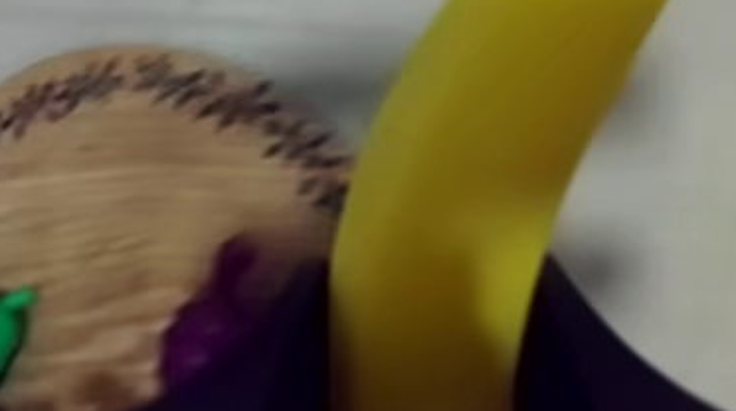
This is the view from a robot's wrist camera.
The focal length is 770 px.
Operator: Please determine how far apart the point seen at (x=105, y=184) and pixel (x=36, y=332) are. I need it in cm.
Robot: approx. 8.5 cm
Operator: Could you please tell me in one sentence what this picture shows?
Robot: The picture is a blurry close-up of a yellow banana in front of dark gripper parts, with a round wooden item with a dark patterned rim on a pale surface behind it.
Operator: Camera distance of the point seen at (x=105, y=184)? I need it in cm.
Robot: approx. 35.6 cm
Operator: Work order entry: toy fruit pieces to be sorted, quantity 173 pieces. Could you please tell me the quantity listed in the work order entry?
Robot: The work order lists a quantity of 173 pieces.
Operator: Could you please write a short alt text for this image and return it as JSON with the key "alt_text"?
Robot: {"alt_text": "Blurry close-up of a yellow banana beside a round wooden item with a dark patterned rim, with purple and green objects at the lower left."}
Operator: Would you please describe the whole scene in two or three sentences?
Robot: A smooth yellow banana fills much of the view, rising from between dark shapes at the bottom edge that appear to be part of a gripper. To the left is a round, light-brown wooden item decorated with dark marks along its rim, with a purple object and a bit of something green on or near it. The background is a pale, whitish surface, and the image is rather blurry.
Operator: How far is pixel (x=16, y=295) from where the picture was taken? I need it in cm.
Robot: approx. 36.0 cm
